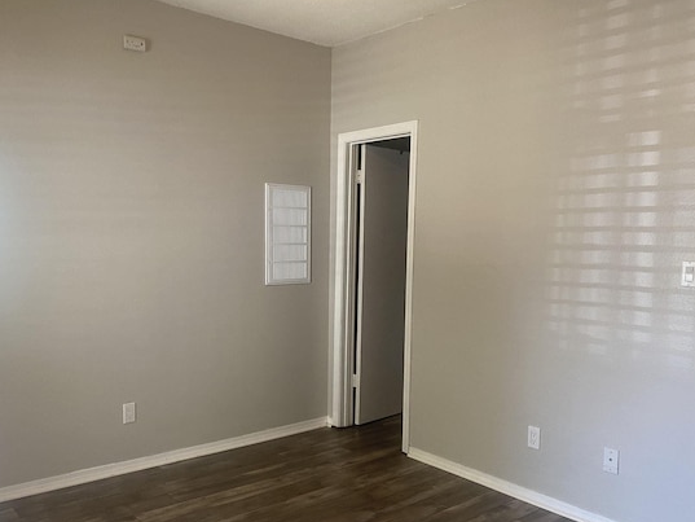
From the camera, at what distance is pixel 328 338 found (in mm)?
4318

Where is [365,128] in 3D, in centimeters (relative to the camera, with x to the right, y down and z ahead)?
(12, -91, 401)

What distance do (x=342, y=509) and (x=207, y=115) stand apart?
96.1 inches

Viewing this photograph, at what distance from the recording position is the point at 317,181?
421 cm

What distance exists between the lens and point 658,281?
2.62 meters

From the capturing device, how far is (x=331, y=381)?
4320mm

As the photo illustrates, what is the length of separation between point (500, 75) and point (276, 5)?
1358 millimetres

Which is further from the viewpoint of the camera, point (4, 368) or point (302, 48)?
point (302, 48)

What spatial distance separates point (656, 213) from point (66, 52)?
3.05 meters

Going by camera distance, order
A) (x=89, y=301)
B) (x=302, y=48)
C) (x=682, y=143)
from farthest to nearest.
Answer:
(x=302, y=48) → (x=89, y=301) → (x=682, y=143)

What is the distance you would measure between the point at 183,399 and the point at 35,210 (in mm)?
1407

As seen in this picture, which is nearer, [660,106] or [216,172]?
[660,106]

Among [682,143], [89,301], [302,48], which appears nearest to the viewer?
[682,143]

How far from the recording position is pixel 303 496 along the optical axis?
10.1 feet

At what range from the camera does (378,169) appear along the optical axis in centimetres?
430

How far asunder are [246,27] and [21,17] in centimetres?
135

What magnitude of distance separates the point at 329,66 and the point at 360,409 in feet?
8.36

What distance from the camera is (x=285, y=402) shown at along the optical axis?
4.09 meters

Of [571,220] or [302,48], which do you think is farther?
[302,48]

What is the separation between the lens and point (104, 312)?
3238 mm

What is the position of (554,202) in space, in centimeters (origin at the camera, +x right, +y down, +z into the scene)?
(106, -30, 299)

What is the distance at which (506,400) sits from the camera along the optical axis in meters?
3.22

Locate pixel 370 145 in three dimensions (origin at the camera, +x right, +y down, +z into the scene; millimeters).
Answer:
(166, -832, 4217)
